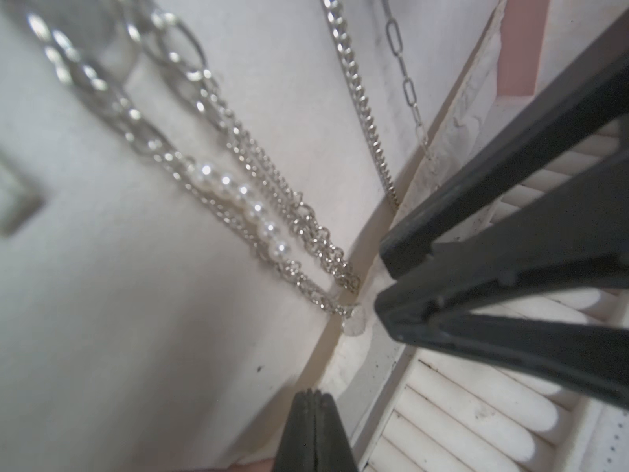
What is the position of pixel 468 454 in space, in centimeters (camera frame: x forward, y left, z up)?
(11.8, -6.9, -9.3)

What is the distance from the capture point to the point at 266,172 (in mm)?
75

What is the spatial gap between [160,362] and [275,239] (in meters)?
0.045

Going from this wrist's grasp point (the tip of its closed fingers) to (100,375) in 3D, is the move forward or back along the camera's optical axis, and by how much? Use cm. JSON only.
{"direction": "back", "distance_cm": 3.4}

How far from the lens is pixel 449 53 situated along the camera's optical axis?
0.429 feet

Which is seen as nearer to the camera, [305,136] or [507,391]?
[305,136]

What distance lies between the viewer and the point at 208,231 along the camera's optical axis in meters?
0.068

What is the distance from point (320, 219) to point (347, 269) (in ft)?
0.086

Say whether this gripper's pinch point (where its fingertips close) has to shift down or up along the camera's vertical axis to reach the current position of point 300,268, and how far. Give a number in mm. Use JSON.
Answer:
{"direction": "up", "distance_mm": 43}

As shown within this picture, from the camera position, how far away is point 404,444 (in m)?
0.125

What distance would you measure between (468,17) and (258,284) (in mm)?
154

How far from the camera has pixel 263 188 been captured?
7.6 centimetres

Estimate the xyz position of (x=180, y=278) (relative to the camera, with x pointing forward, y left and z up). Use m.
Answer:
(0.067, 0.035, -0.011)

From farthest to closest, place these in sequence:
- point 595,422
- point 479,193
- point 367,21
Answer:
1. point 595,422
2. point 367,21
3. point 479,193

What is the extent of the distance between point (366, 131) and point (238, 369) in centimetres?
9.5

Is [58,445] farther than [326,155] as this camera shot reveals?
No

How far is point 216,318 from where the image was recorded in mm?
78

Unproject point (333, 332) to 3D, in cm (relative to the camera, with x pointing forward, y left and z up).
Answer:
(12.0, -0.9, -4.1)

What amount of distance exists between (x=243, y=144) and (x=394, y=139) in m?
0.078

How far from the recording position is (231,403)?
0.091 metres

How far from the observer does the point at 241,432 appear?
0.098 meters

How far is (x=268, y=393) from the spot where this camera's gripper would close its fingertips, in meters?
0.018

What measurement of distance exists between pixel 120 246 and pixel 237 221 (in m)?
0.028

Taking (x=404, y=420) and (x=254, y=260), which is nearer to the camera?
(x=254, y=260)

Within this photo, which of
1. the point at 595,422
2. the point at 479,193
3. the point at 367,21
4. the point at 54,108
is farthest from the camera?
the point at 595,422

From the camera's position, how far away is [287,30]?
0.221 feet

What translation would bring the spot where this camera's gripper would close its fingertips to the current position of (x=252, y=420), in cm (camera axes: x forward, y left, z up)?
(0.7, 2.1, -1.3)
